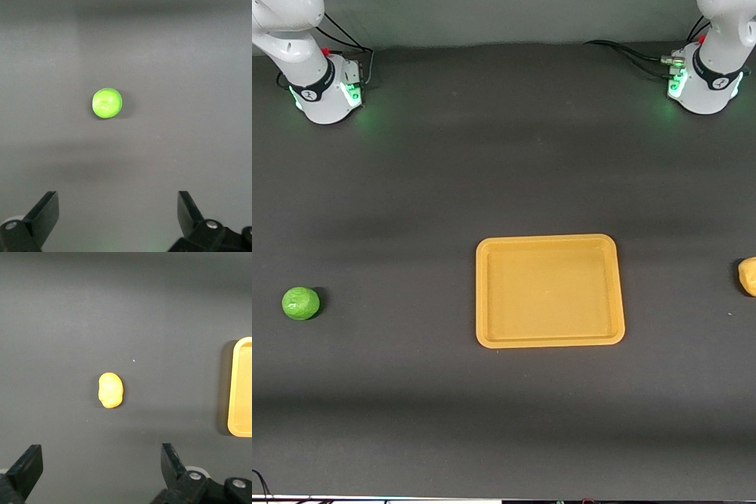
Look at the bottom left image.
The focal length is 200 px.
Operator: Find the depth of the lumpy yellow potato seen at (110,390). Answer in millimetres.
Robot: 511 mm
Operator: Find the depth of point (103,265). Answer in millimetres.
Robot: 529 mm
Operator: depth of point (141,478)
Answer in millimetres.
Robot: 595 mm
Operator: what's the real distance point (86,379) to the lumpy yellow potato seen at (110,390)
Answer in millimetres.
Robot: 91 mm
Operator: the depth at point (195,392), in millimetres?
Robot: 569 mm
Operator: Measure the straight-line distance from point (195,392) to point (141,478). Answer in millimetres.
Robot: 295 mm
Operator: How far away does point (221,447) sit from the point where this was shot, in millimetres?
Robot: 588 mm
